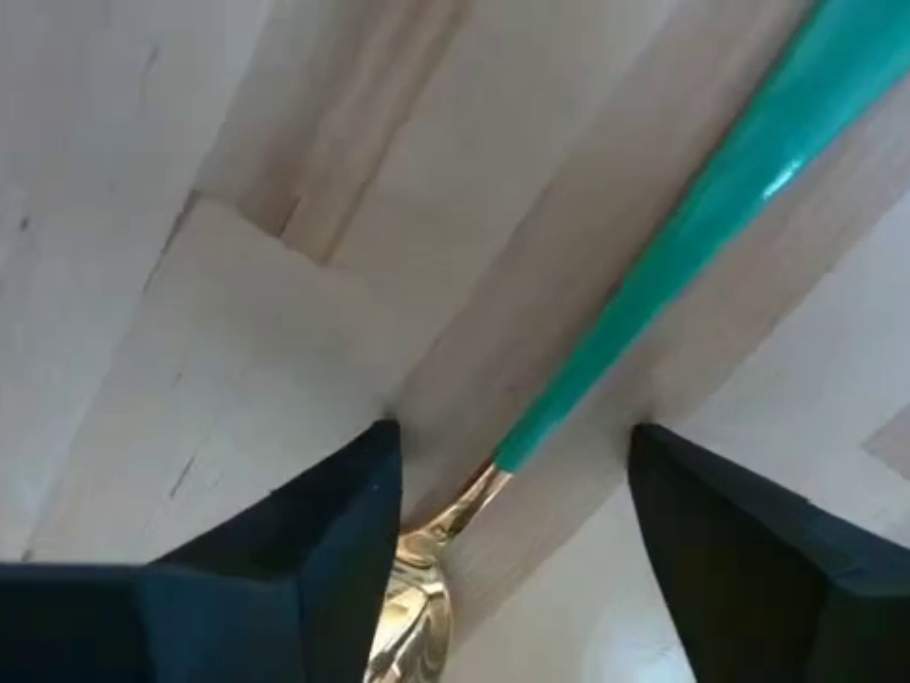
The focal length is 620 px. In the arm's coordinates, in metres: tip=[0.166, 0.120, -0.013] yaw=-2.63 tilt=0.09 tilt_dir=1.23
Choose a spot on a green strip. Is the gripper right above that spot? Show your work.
Green strip: at (709, 209)
Where the gripper would land: (523, 454)
Offset right in the image ≈ 0.023 m
Offset up in the image ≈ 0.045 m
Image right, in the arm's axes = (cos(yaw), sin(yaw)) = (cos(-2.63), sin(-2.63)) = (-0.872, -0.490)
Image up, in the arm's axes = (-sin(yaw), cos(yaw)) = (0.490, -0.872)
Move = offset right × image right + offset up × image up = 0.023 × (-0.872, -0.490) + 0.045 × (0.490, -0.872) = (0.002, -0.051) m
New position = tip + move = (0.166, 0.120) + (0.002, -0.051) = (0.168, 0.069) m
Length of the move = √(0.002² + (-0.051)²) = 0.051 m
Lined up (within 0.02 m)? 0.051 ≥ 0.02, so no
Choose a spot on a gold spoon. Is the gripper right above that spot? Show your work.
Gold spoon: at (419, 592)
Where the gripper would land: (523, 454)
Offset right in the image ≈ -0.018 m
Offset up in the image ≈ -0.023 m
Image right, in the arm's axes = (cos(yaw), sin(yaw)) = (cos(-2.63), sin(-2.63)) = (-0.872, -0.490)
Image up, in the arm's axes = (-sin(yaw), cos(yaw)) = (0.490, -0.872)
Move = offset right × image right + offset up × image up = -0.018 × (-0.872, -0.490) + (-0.023) × (0.490, -0.872) = (0.004, 0.029) m
New position = tip + move = (0.166, 0.120) + (0.004, 0.029) = (0.170, 0.149) m
Length of the move = √(0.004² + 0.029²) = 0.029 m
Lined up (within 0.02 m)? 0.029 ≥ 0.02, so no
